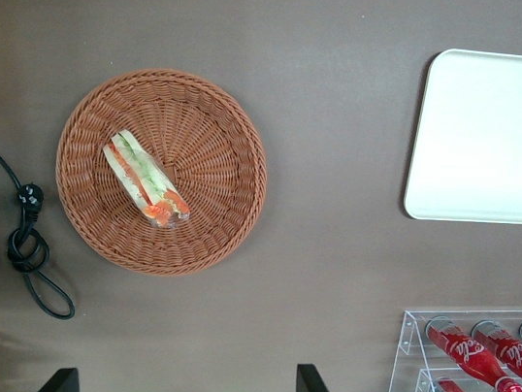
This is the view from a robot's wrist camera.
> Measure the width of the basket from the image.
29.6 centimeters
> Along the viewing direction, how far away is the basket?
54.3 centimeters
